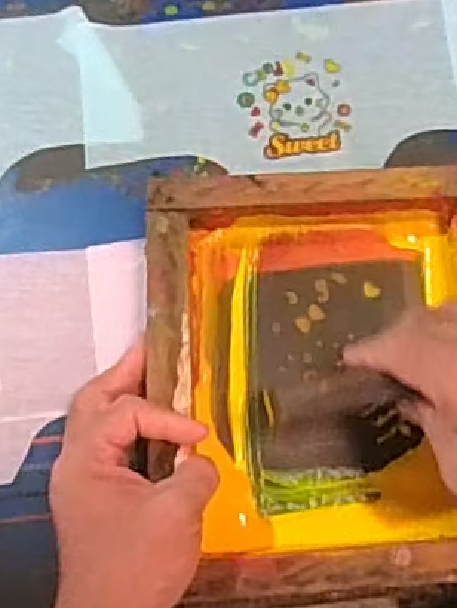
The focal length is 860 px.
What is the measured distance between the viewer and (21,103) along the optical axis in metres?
0.620

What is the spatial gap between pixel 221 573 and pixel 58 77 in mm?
361

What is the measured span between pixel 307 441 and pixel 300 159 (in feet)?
0.647

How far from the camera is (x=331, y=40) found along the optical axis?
0.631 meters

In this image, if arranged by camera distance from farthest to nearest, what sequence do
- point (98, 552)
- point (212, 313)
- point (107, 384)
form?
point (212, 313) → point (107, 384) → point (98, 552)

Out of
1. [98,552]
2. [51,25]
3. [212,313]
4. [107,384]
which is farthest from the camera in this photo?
[51,25]

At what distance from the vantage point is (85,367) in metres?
0.572

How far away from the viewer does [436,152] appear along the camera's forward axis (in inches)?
23.89

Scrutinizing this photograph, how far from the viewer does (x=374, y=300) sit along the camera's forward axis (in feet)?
1.890

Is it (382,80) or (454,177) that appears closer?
(454,177)

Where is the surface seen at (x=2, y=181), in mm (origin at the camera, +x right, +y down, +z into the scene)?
(-158, -86, 605)

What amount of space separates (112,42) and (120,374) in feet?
0.852

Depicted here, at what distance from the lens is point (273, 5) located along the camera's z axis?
2.117ft

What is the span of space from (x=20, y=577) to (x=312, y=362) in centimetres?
24.0

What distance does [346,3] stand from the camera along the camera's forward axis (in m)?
0.640

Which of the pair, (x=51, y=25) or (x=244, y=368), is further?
(x=51, y=25)

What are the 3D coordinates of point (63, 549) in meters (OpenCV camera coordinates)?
(-0.088, 0.130, 0.468)

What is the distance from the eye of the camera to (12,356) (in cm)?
57.4

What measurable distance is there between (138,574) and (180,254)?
7.63 inches

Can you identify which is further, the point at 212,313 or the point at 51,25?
the point at 51,25

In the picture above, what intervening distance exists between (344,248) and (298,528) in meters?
0.186

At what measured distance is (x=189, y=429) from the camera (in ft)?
1.633

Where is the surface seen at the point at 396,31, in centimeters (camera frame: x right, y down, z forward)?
(12.5, -20.2, 63.0)
